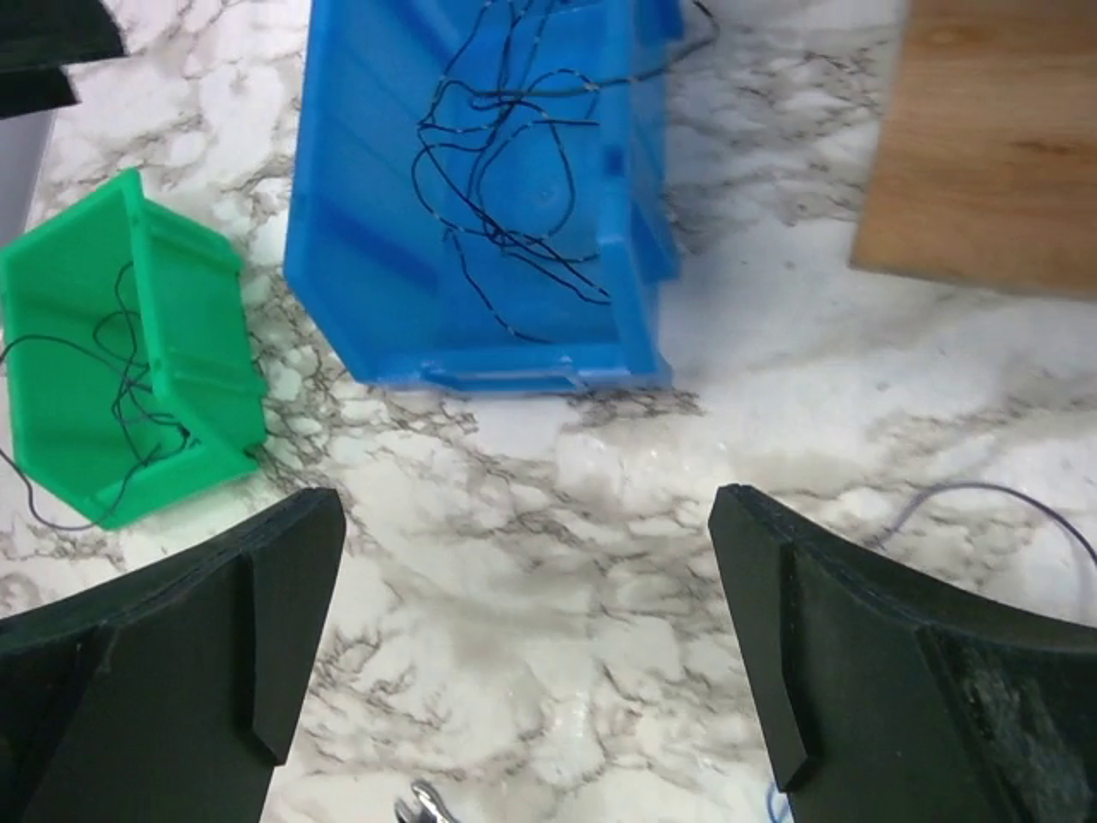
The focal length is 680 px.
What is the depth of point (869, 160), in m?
0.316
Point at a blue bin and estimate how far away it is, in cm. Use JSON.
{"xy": [420, 300], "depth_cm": 36.3}
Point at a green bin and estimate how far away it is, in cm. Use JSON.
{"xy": [112, 252], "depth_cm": 42.4}
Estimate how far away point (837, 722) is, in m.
0.088
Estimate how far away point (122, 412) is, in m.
0.435
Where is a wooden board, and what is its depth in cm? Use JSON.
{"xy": [984, 175], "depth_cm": 28.7}
